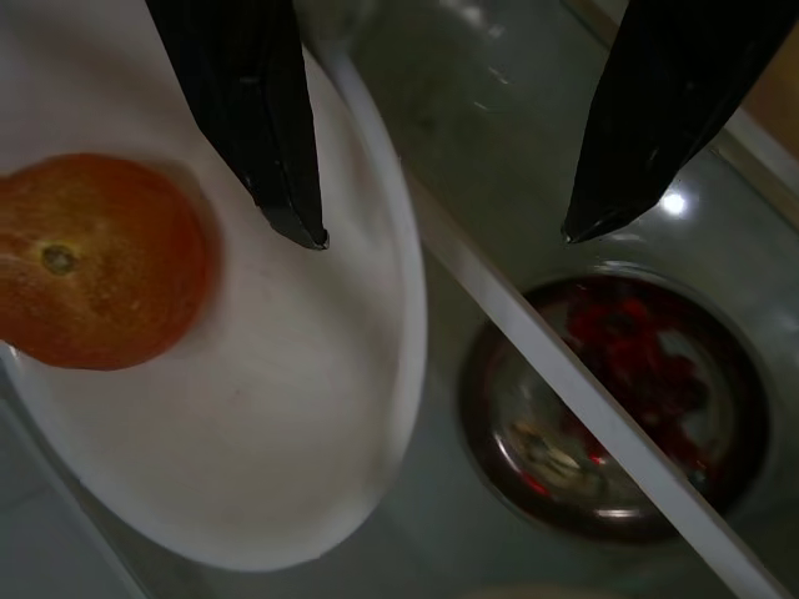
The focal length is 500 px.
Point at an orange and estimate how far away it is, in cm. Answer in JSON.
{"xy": [94, 262], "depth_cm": 13.3}
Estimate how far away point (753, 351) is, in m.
0.267
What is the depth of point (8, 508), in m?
0.268
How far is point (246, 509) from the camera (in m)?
0.147
